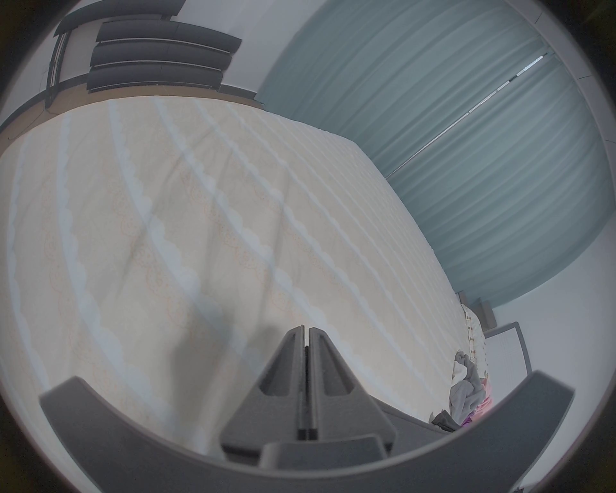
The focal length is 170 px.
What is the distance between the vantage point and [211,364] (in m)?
0.095

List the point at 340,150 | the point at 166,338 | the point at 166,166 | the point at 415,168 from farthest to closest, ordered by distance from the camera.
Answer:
the point at 415,168
the point at 340,150
the point at 166,166
the point at 166,338

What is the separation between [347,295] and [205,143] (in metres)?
0.290

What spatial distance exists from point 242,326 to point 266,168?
0.225m

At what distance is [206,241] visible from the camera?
138 mm

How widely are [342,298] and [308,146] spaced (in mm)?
392

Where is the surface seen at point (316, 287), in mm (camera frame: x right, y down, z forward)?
(10, 48, 192)

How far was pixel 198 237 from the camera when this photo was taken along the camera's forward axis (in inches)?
5.30

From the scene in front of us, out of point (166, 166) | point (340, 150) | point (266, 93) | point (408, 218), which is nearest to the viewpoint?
point (166, 166)

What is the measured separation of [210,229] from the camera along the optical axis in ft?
0.478

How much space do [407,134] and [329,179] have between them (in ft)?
3.872

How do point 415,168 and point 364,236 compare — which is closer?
point 364,236

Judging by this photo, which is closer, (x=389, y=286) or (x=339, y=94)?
(x=389, y=286)

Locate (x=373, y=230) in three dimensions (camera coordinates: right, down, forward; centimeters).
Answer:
(15.8, -3.7, 38.3)

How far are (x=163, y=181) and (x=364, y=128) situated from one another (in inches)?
58.38

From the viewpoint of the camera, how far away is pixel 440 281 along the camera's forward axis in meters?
0.705

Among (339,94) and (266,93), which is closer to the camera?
(339,94)

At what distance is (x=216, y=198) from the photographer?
6.50 inches

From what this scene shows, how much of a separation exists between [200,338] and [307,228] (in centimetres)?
18.2

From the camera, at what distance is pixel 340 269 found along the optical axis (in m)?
0.236

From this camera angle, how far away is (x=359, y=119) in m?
1.131

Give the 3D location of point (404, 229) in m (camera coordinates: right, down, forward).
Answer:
(0.401, -0.068, 0.626)

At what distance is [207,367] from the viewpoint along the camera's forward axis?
3.61 inches
